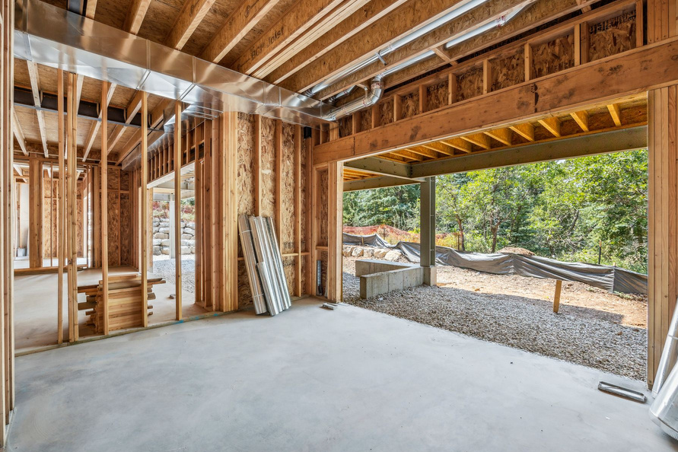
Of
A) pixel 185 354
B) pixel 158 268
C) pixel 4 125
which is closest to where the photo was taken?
pixel 4 125

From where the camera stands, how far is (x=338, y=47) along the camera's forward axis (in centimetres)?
400

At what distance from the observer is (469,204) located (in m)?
15.0

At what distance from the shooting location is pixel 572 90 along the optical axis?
3173 millimetres

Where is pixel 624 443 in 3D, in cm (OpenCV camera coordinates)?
(184, 141, 211)

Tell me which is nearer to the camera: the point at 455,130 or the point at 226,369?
the point at 226,369

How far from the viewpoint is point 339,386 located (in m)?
2.72

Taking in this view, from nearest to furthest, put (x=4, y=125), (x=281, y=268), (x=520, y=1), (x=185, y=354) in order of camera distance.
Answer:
1. (x=4, y=125)
2. (x=520, y=1)
3. (x=185, y=354)
4. (x=281, y=268)

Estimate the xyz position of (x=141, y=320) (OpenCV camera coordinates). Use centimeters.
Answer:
(-265, 127, 414)

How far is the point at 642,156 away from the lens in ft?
30.4

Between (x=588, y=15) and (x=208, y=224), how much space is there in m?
5.34

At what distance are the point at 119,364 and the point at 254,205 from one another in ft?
9.50

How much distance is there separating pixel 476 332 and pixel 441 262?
658cm

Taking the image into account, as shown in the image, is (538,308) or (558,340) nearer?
(558,340)

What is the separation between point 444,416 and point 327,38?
386 centimetres

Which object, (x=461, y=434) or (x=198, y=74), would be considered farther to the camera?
(x=198, y=74)

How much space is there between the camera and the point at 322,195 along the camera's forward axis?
19.4ft

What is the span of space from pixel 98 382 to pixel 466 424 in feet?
9.93

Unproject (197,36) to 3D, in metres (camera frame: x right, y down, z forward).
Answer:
(-1.78, -2.37, 3.94)

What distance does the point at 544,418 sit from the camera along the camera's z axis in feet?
7.71

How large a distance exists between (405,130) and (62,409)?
4.61 m

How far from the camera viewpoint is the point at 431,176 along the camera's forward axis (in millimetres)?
8058

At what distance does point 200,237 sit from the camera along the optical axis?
5409mm
